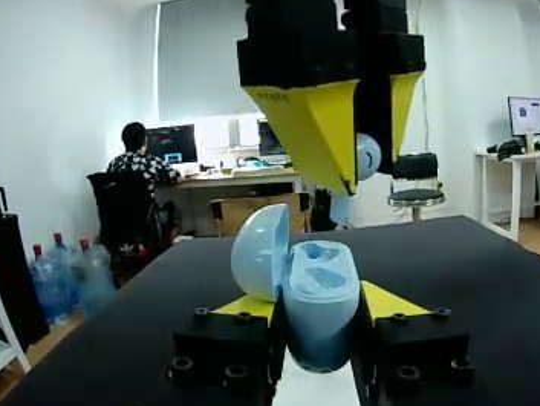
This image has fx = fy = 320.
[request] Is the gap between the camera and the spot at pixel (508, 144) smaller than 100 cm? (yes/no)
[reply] no
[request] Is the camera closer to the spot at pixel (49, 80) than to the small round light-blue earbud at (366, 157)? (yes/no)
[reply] no
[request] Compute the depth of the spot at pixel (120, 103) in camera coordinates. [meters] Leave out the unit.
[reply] 2.760
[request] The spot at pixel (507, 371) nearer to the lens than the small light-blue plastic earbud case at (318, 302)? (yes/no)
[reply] no
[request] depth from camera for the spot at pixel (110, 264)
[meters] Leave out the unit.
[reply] 1.827
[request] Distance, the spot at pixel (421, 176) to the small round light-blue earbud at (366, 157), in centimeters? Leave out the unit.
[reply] 208.3
